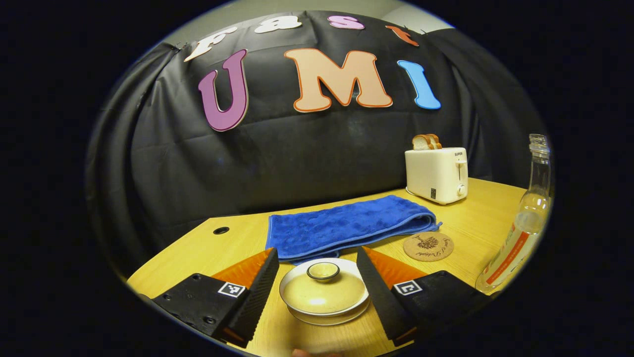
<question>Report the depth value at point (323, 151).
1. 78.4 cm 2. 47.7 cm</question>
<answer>2</answer>
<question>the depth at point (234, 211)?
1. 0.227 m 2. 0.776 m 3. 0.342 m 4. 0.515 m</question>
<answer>4</answer>
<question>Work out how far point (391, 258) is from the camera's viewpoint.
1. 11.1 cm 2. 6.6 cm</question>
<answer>1</answer>
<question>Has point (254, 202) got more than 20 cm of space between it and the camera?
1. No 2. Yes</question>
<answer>2</answer>
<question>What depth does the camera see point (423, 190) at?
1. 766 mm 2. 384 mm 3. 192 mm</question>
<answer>2</answer>
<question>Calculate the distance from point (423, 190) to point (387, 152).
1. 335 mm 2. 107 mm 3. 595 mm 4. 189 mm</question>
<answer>4</answer>
